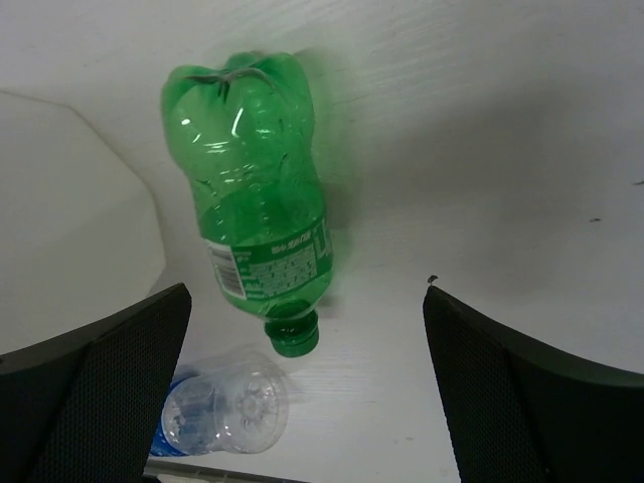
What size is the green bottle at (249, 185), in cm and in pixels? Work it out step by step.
Real size: about 15.5 cm
Edges: (229, 59), (275, 348)
Size in pixels = sqrt((275 - 229)^2 + (348 - 59)^2) = 293 px
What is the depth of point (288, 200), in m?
0.165
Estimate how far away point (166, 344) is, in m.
0.128
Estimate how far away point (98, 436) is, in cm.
9.0
